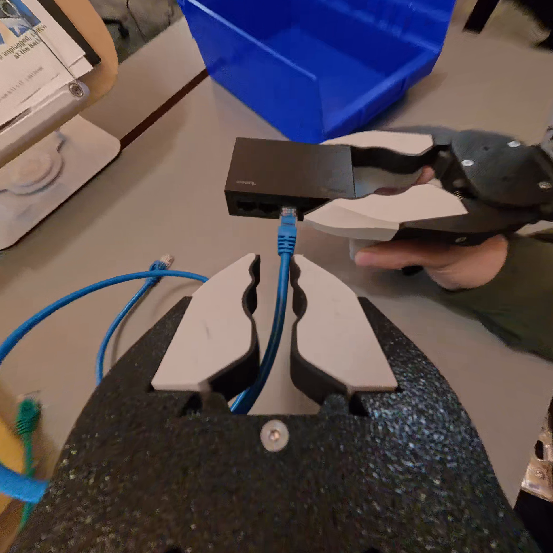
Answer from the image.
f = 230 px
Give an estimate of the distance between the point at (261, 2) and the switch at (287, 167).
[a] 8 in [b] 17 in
[b] 17 in

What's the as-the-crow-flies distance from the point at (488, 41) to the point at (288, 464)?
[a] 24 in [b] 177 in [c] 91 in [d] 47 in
[a] 24 in

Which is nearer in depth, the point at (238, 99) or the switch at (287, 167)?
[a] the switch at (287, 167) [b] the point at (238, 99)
[a] the switch at (287, 167)

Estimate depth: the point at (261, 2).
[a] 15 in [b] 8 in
[a] 15 in

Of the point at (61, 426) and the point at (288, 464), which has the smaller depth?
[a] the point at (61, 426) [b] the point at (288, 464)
[b] the point at (288, 464)

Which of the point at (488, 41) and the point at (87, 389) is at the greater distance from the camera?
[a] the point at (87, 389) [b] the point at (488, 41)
[b] the point at (488, 41)

